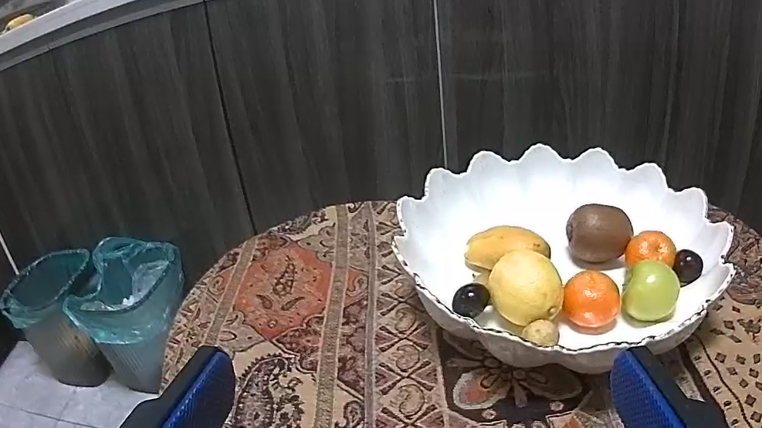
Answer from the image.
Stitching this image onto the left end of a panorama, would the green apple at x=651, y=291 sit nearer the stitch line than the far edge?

Yes

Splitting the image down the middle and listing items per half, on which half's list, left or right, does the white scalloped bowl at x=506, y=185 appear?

Right

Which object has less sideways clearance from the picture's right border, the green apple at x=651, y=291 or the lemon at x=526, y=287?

The green apple

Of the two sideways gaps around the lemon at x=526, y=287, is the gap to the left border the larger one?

Yes

